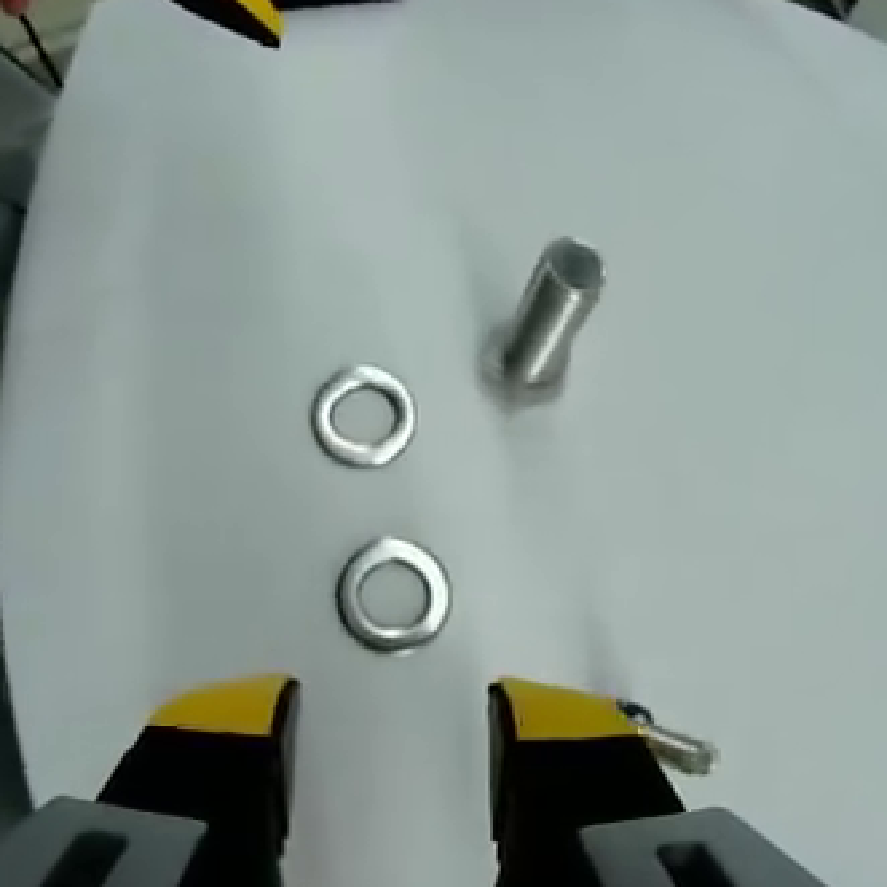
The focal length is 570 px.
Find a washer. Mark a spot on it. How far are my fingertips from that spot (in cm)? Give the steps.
Where the fingertips would meet: at (386, 698), depth ≈ 12.5 cm
Washer: at (381, 553), depth ≈ 18.0 cm
Forward = object depth − fingertip depth = 18.0 − 12.5 = 5.5 cm
Right of the fingertips ≈ 0.0 cm
Down from the fingertips ≈ -2.5 cm
Distance = √(forward² + right² + down²) = √(5.5² + 0.0² + (-2.5)²) = 6.0 cm
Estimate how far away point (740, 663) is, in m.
0.164
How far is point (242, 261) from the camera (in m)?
0.219
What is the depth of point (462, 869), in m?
0.147
